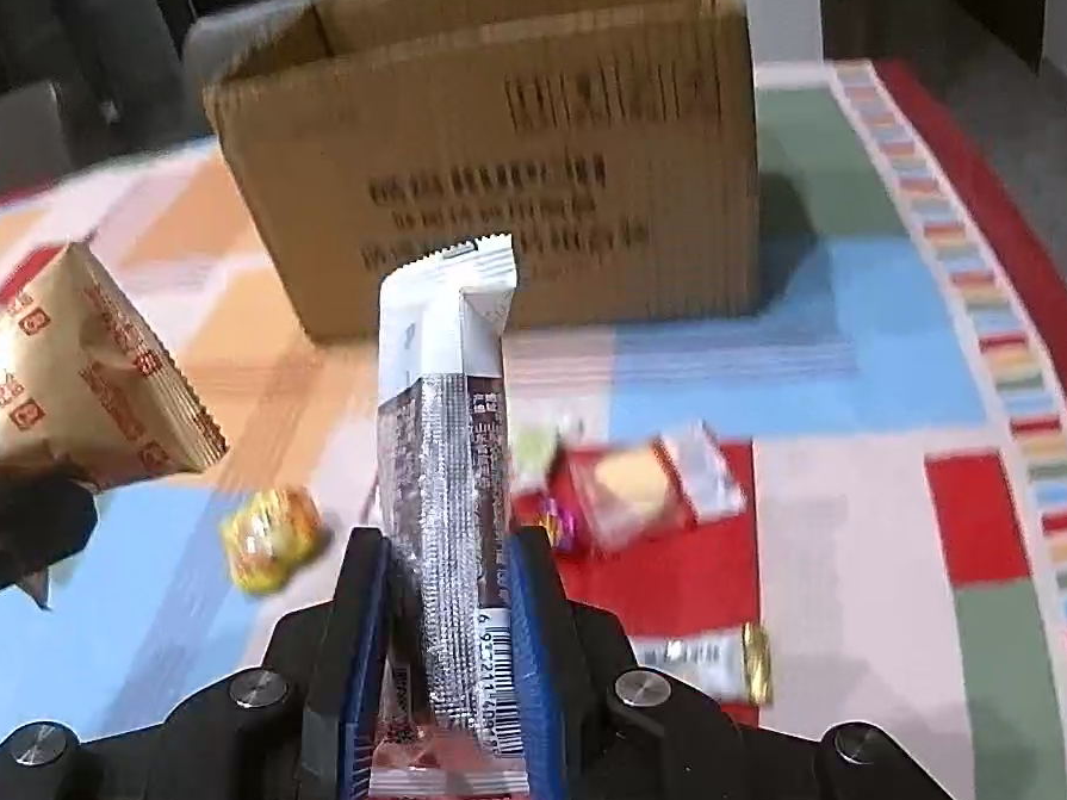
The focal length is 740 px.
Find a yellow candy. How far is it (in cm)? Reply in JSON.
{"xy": [272, 540], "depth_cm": 27.9}
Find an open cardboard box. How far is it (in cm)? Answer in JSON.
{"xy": [496, 150], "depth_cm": 29.1}
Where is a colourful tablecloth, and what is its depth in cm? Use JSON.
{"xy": [854, 365], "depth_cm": 28.7}
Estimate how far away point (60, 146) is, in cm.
81.9
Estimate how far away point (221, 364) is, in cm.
40.9
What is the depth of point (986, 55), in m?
2.001
